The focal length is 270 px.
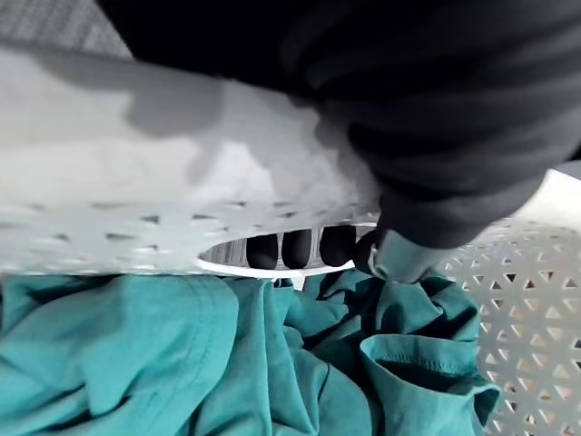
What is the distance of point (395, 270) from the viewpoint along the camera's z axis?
89 mm

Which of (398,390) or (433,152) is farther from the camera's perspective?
(398,390)

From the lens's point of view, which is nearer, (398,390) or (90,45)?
(90,45)

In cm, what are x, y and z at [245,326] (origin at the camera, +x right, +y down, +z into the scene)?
(-2.4, 4.7, 13.1)

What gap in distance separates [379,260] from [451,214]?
0.105ft

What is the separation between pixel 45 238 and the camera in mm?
67

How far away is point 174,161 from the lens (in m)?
0.049

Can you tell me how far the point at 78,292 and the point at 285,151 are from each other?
0.112m

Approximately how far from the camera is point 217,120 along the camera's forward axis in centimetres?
4.8

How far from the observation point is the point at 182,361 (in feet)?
0.365

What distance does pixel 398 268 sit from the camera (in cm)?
8.7

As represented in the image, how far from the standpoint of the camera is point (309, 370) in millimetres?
134

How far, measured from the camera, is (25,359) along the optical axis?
0.326 ft

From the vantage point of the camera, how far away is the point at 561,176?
0.092m

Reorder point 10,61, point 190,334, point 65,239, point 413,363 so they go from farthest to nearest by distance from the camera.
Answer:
point 413,363
point 190,334
point 65,239
point 10,61

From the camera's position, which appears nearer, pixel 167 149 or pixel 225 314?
pixel 167 149

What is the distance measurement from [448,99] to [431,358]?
0.515ft

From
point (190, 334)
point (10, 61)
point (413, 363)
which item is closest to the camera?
point (10, 61)

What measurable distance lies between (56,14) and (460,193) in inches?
4.34

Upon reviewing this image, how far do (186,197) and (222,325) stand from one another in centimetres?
8.1

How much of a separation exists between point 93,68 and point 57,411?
4.78 inches

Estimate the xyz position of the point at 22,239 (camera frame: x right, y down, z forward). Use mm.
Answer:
(-66, 3, 66)

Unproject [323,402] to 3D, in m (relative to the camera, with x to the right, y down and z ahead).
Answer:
(0.013, 0.084, 0.132)
